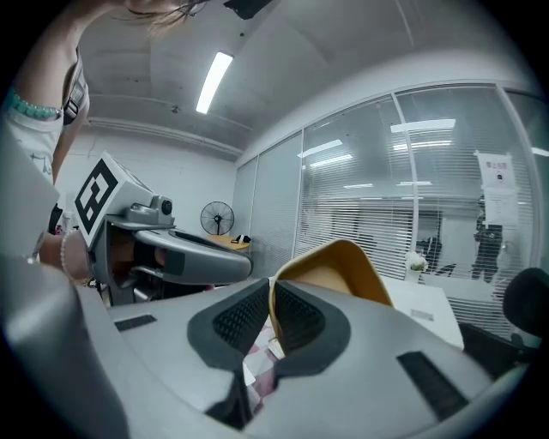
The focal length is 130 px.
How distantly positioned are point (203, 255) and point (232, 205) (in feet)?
10.316

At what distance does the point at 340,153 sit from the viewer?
1077 mm

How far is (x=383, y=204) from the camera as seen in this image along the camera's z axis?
0.783 metres

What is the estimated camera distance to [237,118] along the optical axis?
2.649 metres

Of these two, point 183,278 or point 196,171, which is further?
point 196,171

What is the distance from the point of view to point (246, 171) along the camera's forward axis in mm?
2659

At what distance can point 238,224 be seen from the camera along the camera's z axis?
105.35 inches

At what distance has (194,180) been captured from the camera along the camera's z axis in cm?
269.2

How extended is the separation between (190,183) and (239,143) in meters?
1.576

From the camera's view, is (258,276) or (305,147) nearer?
(305,147)

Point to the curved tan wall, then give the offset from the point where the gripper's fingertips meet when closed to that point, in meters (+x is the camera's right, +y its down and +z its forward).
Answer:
(339, 267), offset (0.087, 0.009, 0.038)

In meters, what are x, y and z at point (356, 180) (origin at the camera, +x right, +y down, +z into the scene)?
(0.681, -0.304, 0.955)

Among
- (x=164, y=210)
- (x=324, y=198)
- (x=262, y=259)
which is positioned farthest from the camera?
(x=262, y=259)

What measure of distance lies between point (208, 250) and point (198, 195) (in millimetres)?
3203

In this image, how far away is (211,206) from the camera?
2820 mm

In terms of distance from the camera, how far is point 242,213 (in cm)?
260.4

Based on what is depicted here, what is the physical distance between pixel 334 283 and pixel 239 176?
3.115 metres

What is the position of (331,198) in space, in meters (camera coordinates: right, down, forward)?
(0.525, -0.170, 1.135)
